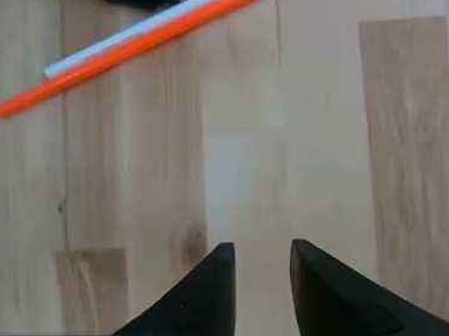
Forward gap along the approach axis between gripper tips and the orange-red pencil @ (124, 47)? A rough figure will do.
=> Estimated 0.13 metres.
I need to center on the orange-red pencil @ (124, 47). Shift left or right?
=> Pretty sure it's left.
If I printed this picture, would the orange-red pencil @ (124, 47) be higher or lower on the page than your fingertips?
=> In the picture, the orange-red pencil @ (124, 47) appears higher than the fingertips.
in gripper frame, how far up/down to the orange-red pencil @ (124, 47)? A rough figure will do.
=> The gripper should go 0.05 metres up.
